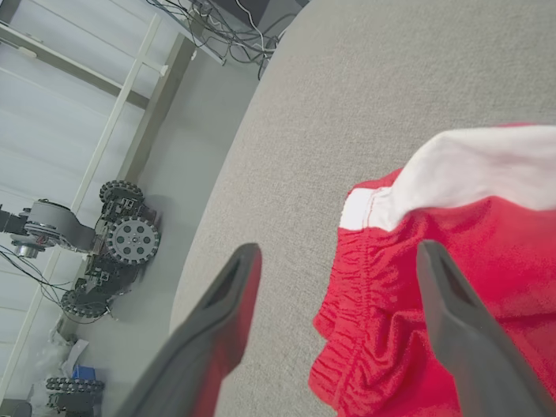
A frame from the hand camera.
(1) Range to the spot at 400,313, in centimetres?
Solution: That's 13.7 centimetres.
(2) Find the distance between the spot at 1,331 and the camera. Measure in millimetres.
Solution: Looks like 2189 millimetres.
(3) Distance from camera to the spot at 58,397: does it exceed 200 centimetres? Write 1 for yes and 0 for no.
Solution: 0
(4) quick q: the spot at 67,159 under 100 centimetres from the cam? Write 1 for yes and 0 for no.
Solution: 0
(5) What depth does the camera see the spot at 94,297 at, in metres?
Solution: Approximately 1.778 metres.
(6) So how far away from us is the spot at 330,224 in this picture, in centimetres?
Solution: That's 26.2 centimetres.
